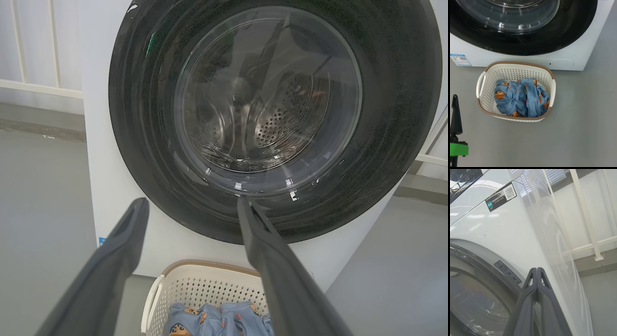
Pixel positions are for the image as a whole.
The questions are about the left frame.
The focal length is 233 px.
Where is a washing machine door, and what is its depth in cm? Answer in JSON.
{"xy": [144, 117], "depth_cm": 34.9}
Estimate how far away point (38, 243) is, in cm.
59.5
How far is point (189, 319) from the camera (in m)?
0.438
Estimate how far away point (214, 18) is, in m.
0.294
